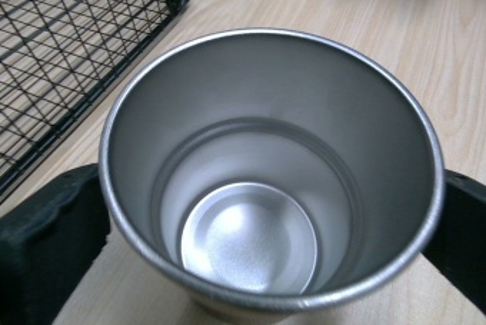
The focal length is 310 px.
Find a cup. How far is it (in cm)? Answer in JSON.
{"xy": [269, 175], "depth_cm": 13.0}
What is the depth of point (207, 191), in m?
0.131
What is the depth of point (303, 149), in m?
0.118
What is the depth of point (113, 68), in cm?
19.6
